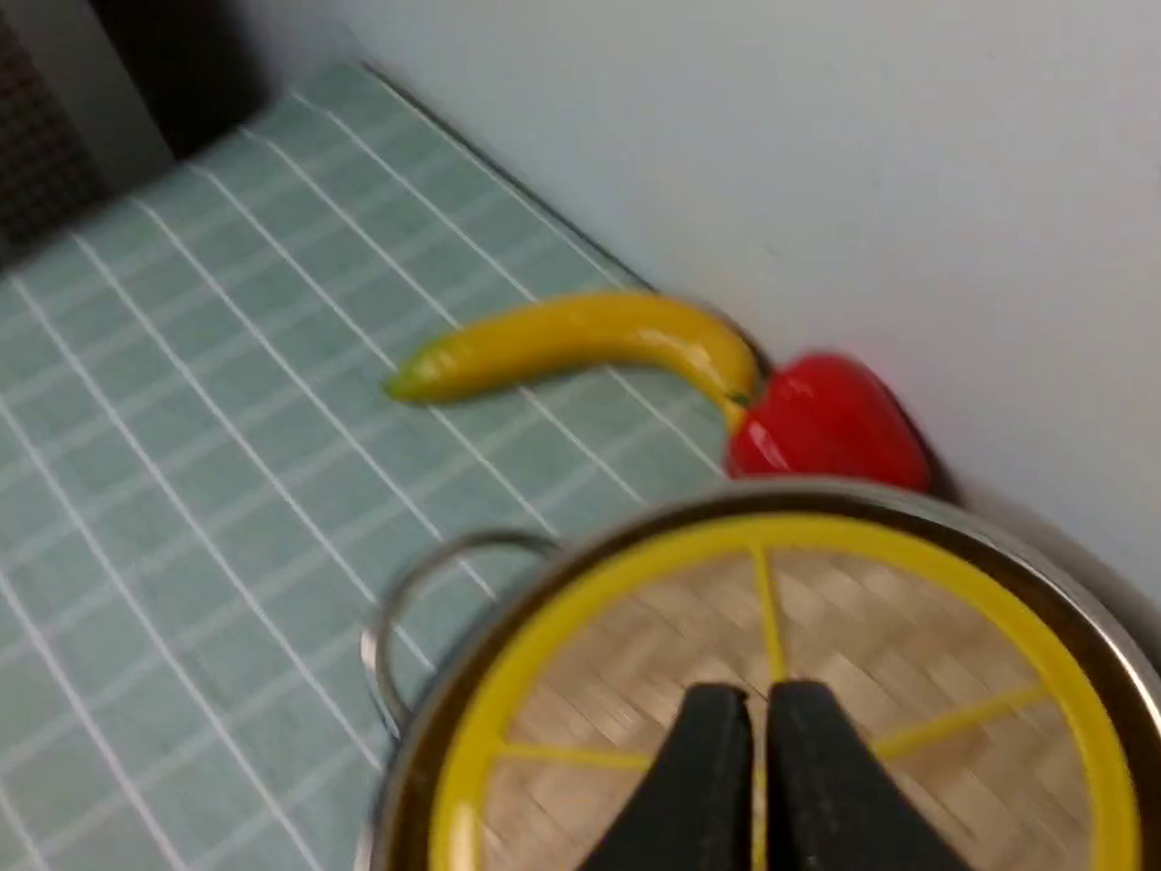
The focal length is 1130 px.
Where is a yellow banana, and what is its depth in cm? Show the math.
Position in the image: (600, 327)
Edges: (433, 340), (755, 365)
Size in the image = sqrt((755 - 433)^2 + (365 - 340)^2) = 323 px
True size ≈ 16.0 cm
Distance from the camera = focal length * true size / size in the image = 1130 * 16.0 / 323 = 56.0 cm
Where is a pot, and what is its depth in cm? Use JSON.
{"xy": [1156, 778], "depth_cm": 35.6}
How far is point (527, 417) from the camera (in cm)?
56.2
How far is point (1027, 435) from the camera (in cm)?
42.0
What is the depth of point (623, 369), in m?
0.57
